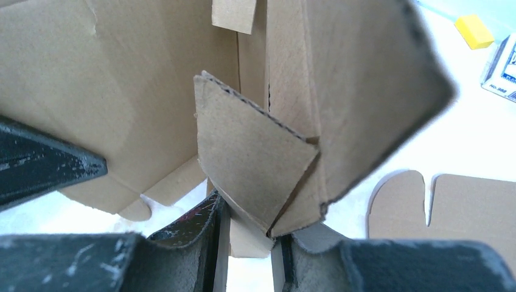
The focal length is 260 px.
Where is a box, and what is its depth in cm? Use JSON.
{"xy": [499, 75], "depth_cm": 31.4}
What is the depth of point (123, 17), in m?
0.140
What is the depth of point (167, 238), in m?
0.070
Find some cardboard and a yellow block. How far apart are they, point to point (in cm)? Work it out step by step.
Cardboard: at (471, 215), depth: about 26.4 cm
Yellow block: at (477, 36), depth: about 34.7 cm
Difference across the image: about 23.1 cm
Depth difference = 34.7 - 26.4 = 8.3 cm
Total distance = sqrt(difference across the image^2 + depth difference^2) = sqrt(23.1^2 + 8.3^2) = 24.5 cm
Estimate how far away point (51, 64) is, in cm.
13.4
